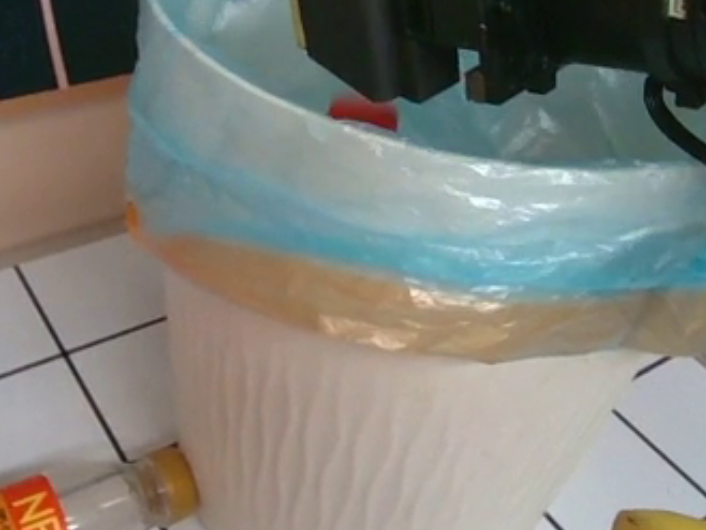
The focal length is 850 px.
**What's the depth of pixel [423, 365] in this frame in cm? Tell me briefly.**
Depth: 28.8 cm.

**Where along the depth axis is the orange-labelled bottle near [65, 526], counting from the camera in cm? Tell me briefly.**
Around 40.2 cm.

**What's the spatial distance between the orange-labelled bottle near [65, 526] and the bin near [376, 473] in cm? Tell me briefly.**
Estimated: 16.4 cm.

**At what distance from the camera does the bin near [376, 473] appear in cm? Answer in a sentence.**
Its depth is about 34.4 cm.

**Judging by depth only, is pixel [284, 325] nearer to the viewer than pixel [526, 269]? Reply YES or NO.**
NO

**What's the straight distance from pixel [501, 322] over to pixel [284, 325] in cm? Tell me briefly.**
About 7.5 cm, straight-line.

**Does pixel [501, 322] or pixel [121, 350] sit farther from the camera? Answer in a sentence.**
The farther one is pixel [121, 350].

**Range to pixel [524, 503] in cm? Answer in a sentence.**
Its depth is about 38.8 cm.

